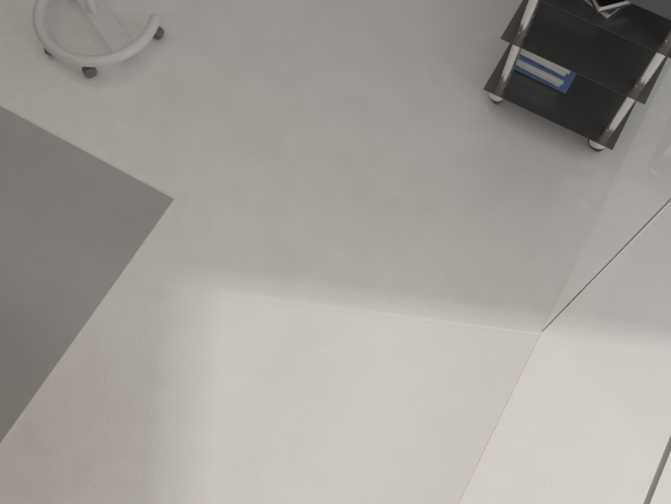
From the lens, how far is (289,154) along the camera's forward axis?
10.2 feet

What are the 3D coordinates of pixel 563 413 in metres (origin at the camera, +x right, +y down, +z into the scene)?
(0.52, 0.37, 1.69)

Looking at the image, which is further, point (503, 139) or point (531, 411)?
point (503, 139)

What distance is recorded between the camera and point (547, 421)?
1.82 m

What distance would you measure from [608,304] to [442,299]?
1076 mm

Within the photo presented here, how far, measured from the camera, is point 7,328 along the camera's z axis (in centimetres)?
281

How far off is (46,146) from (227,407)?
4.39 feet

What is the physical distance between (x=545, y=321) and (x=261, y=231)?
1153 mm

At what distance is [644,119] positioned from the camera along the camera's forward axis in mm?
3163

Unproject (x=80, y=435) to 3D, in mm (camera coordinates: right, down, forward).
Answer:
(-911, 657, 2668)

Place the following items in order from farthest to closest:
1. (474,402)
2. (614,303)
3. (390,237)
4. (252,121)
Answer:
(252,121) → (390,237) → (474,402) → (614,303)

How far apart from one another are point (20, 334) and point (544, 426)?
1.96 meters

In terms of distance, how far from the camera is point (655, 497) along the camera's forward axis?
3.00ft

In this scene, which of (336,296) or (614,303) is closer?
(614,303)

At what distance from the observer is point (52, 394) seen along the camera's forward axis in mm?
2722

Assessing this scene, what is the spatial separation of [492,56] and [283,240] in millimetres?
1251

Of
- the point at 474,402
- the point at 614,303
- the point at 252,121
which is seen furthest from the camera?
the point at 252,121

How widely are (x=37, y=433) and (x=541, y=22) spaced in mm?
2368

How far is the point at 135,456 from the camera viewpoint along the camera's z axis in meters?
2.64

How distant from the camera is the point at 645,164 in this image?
97.0 inches

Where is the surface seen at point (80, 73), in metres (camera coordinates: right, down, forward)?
(-1.09, -0.76, 3.24)

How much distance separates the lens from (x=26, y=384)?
8.95ft

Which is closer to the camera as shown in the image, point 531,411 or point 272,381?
point 531,411
